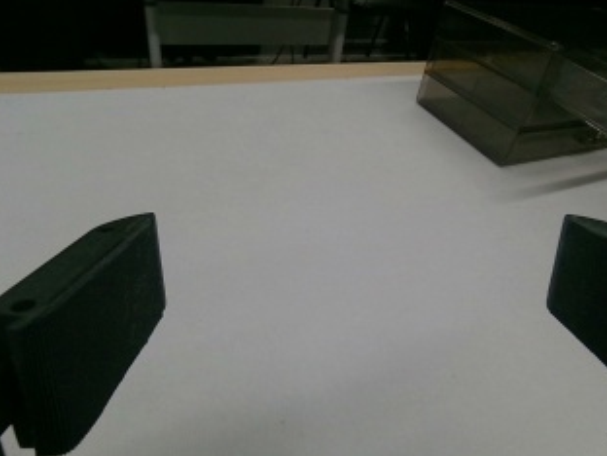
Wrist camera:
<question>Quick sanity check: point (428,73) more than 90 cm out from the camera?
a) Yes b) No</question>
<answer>b</answer>
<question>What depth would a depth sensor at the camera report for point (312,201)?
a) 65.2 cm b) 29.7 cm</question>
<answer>b</answer>
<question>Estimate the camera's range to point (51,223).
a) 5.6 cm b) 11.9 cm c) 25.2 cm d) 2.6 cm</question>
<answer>c</answer>
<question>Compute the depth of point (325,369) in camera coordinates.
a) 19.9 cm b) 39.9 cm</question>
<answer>a</answer>
